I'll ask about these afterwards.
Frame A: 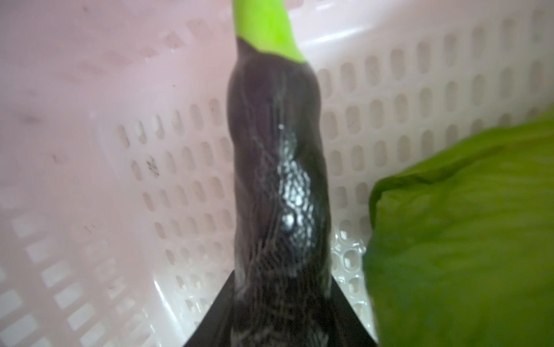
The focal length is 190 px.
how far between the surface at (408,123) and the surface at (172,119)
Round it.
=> 4 inches
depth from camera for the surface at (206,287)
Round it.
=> 4 inches
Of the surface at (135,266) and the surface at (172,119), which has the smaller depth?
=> the surface at (172,119)
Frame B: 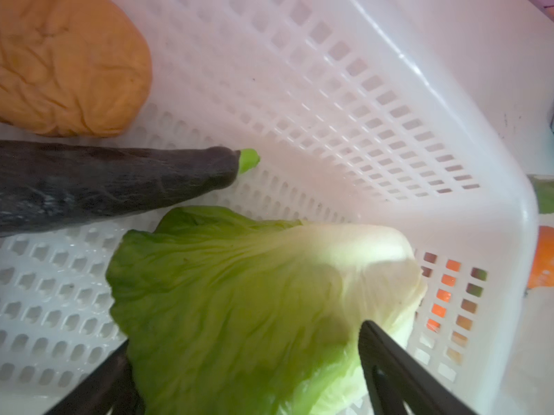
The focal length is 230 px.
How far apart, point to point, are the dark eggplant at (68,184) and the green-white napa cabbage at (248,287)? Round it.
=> 3 inches
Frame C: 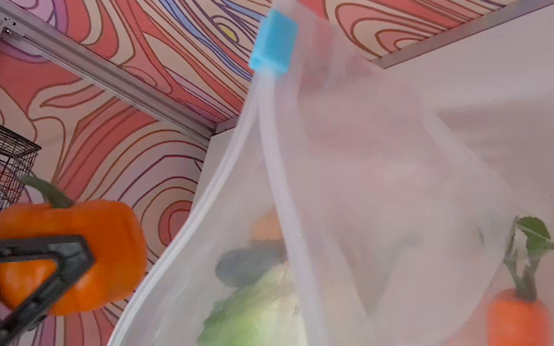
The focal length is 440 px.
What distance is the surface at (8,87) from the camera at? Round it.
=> 29 inches
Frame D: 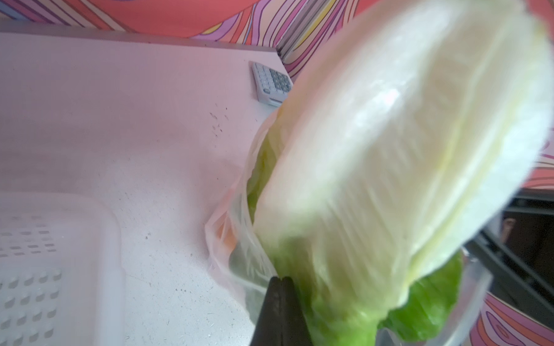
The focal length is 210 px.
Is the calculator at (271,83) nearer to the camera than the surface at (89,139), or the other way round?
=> the surface at (89,139)
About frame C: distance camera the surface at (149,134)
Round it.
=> 34 inches
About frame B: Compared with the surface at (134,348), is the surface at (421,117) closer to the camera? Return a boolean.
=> false
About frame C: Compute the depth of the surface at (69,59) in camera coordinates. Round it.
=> 31 inches
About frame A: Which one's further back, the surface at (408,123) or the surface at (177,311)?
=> the surface at (177,311)
